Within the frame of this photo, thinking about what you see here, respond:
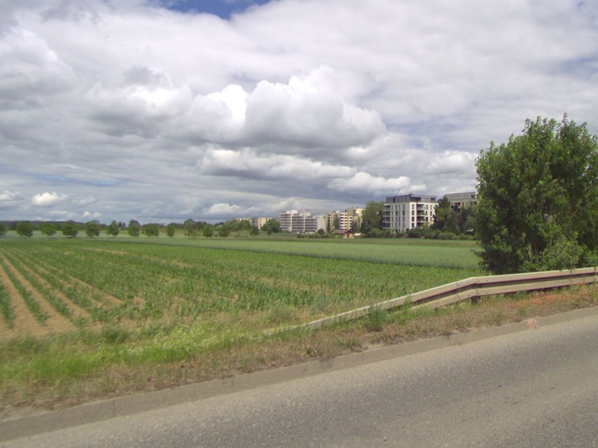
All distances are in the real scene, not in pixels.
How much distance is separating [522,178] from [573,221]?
317 cm

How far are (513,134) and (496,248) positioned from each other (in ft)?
7.99

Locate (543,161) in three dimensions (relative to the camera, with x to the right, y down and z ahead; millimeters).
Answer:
(4597, -1129, 9321)

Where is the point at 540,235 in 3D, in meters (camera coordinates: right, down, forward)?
(4.89, 0.22, 10.05)

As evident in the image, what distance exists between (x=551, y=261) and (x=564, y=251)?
32cm

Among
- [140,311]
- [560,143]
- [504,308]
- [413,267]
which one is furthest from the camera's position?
[413,267]

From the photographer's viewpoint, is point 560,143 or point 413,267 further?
point 413,267

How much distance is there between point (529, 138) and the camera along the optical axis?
9753 mm

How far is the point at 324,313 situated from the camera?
1505 cm

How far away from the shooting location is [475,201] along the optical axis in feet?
34.0

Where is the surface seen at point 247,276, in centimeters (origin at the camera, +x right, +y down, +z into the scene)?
(-259, 262, 2731)

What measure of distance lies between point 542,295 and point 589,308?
82cm

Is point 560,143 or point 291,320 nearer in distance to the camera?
point 560,143

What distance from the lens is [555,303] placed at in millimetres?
8321

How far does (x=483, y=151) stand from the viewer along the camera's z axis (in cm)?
1111

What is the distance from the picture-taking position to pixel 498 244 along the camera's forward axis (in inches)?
387

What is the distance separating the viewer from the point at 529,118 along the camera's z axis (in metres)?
9.95

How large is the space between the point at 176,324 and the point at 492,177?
8.26 m

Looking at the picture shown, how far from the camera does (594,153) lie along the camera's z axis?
10.3 meters

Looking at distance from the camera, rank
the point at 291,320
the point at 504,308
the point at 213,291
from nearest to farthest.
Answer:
1. the point at 504,308
2. the point at 291,320
3. the point at 213,291

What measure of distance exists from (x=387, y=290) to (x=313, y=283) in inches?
153

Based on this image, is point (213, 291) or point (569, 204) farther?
point (213, 291)

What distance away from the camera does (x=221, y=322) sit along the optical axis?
13.4 metres
